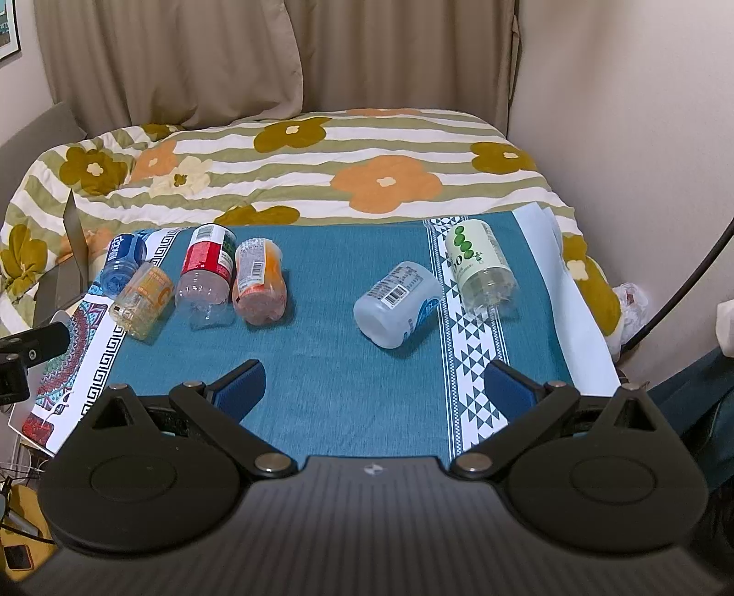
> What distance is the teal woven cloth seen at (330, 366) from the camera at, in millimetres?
329 mm.
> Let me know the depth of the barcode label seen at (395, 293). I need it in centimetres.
31.3 cm.
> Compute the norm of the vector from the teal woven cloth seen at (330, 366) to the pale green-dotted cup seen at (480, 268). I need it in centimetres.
17.8 cm.
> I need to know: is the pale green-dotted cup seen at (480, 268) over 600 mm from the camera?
No.
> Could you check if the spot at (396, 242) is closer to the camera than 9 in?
No.
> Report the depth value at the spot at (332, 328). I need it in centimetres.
35.9 cm.
